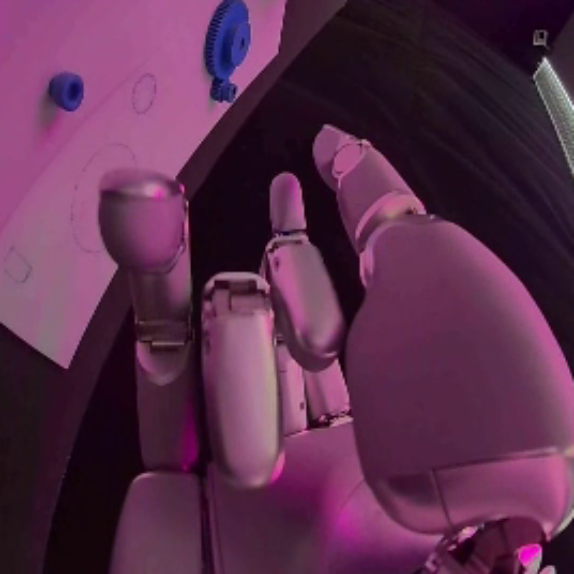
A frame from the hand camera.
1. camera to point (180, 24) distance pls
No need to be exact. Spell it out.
seventeen centimetres
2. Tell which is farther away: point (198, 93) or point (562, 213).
point (562, 213)
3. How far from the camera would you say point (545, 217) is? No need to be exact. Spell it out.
one hundred three centimetres
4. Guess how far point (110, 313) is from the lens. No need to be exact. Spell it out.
twenty-four centimetres
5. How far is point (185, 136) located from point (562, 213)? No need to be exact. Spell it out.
one hundred eighty-nine centimetres
